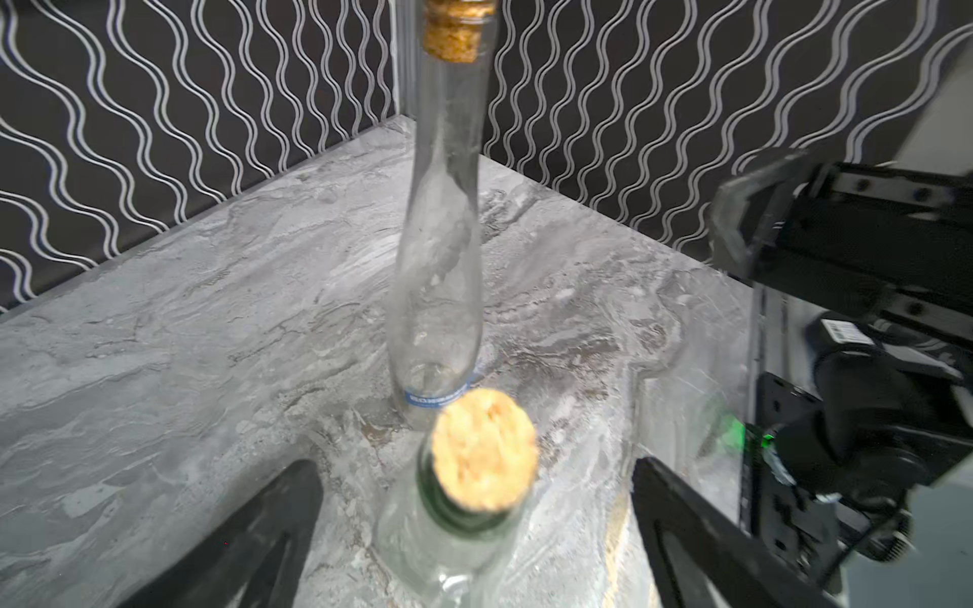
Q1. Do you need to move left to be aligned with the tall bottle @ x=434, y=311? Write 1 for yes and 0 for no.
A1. 1

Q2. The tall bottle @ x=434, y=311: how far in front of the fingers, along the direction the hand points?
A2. 12 centimeters

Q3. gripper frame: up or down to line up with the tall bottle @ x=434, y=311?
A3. down

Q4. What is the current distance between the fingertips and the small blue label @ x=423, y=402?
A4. 19 centimeters

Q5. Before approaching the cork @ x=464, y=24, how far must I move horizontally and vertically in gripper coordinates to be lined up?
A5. left by 1 centimeter / up by 11 centimeters

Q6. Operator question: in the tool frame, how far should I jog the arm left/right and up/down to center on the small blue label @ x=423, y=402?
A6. left by 5 centimeters / down by 11 centimeters

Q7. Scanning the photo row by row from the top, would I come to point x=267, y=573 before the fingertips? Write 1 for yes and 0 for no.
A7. 0

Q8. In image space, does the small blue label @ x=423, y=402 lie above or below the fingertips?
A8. above

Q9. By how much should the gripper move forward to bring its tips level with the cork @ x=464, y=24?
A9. 8 centimeters

